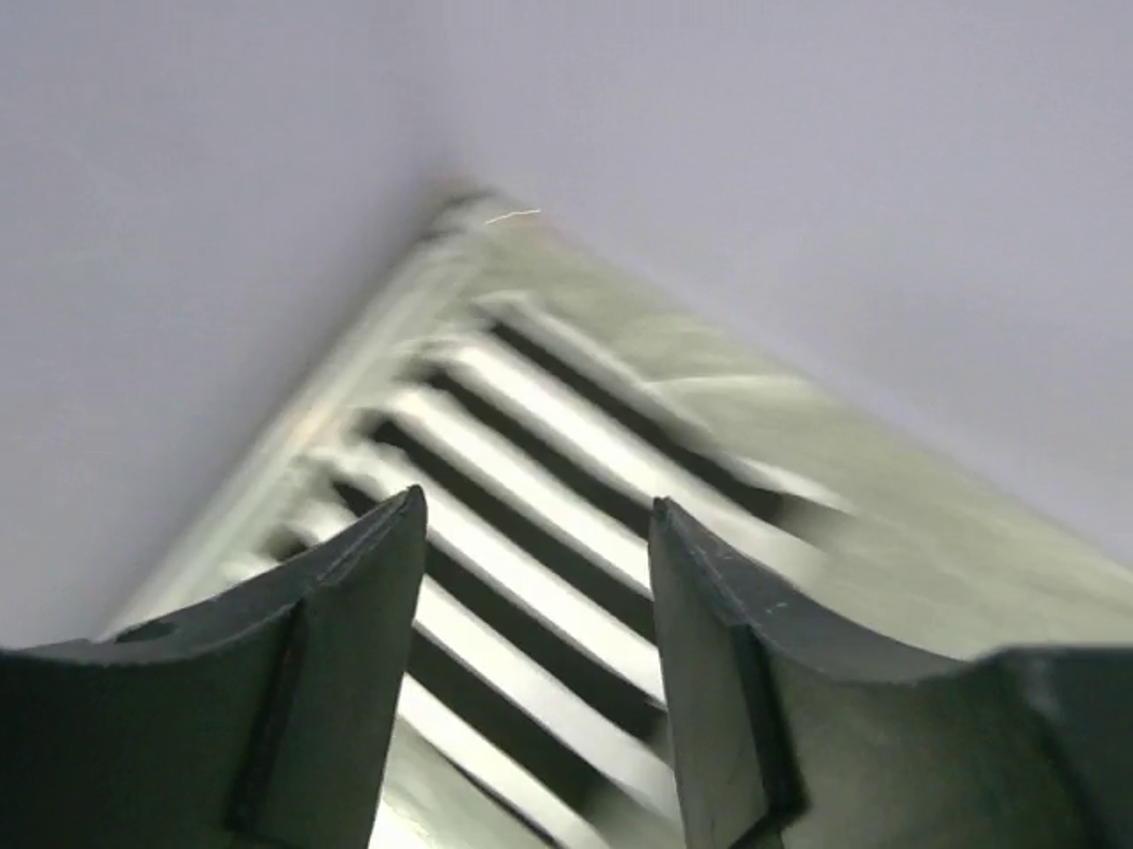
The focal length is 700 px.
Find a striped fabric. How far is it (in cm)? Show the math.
Position in the image: (540, 451)
Endpoints: (421, 735), (673, 415)
Span in pixels = √((673 − 421)² + (735 − 415)²) = 407 px
Real span ≈ 20.3 cm
Depth = focal length × real span ÷ span in pixels = 700 × 20.3 ÷ 407 = 34.9 cm
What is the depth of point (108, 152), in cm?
25.2
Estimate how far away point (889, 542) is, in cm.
34.3
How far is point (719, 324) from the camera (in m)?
0.375
